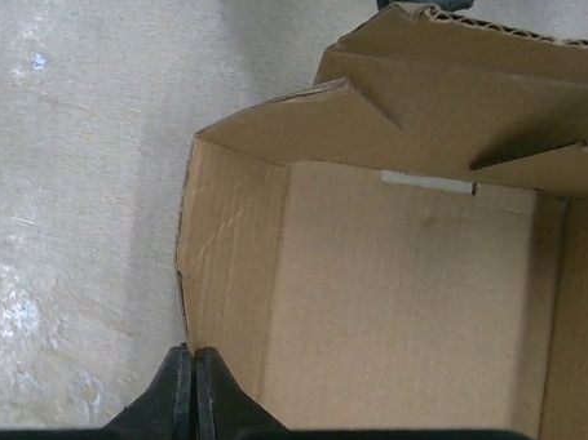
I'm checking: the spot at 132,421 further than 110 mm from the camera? no
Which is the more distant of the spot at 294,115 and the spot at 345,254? the spot at 345,254
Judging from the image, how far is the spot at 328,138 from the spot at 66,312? 97 mm
